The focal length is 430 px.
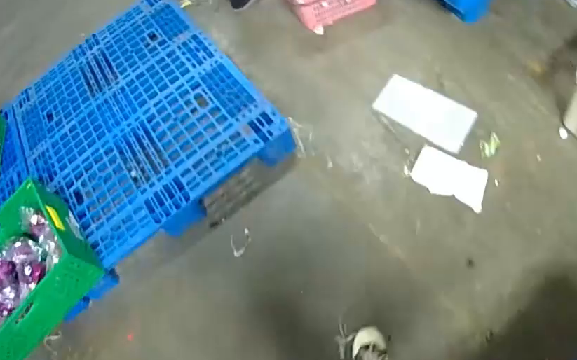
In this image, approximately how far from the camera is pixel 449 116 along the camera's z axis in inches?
55.85

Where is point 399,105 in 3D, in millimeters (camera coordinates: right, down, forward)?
(389, -260, 1476)

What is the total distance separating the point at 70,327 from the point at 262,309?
722mm

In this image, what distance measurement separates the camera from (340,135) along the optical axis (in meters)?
1.49

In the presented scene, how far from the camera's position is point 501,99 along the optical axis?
140.0 cm

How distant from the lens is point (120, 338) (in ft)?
4.40

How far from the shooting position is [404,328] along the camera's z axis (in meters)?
1.18

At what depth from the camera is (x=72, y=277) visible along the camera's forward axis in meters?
1.20

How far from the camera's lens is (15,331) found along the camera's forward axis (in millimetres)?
1112

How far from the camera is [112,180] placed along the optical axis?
144.0 cm

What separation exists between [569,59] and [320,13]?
1.03 m

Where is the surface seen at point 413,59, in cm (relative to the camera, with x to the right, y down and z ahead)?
(47.3, -45.7, 155.1)

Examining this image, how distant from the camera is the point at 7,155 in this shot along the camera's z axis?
5.050 ft

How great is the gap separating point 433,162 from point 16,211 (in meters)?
1.45

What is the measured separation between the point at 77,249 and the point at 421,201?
3.611ft

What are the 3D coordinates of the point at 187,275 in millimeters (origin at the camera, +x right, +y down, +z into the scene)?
(-328, 309, 1355)
